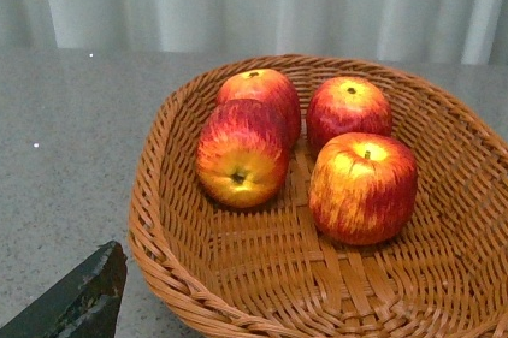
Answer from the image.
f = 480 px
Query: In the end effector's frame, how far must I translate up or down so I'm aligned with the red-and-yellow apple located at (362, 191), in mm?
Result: 92 mm down.
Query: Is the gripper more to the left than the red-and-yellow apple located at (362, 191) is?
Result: Yes.
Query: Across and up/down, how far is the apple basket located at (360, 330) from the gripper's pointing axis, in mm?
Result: 36 mm to the right and 141 mm down.
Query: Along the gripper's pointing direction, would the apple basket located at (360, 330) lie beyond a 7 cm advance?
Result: Yes.
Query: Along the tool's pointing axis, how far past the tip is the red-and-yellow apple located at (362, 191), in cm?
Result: 15.0 cm.
